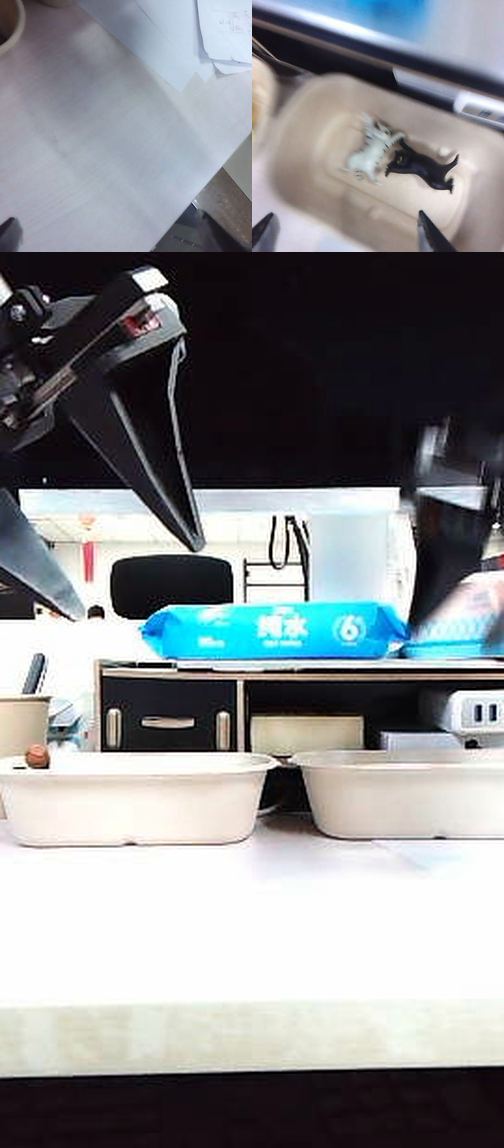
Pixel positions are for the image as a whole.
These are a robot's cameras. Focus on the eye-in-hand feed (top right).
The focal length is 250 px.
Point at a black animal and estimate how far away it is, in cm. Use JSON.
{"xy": [421, 164], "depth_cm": 21.1}
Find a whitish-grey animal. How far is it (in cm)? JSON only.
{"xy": [370, 150], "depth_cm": 23.3}
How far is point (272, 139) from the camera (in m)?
0.208
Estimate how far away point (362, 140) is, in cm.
24.1
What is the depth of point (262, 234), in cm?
8.5
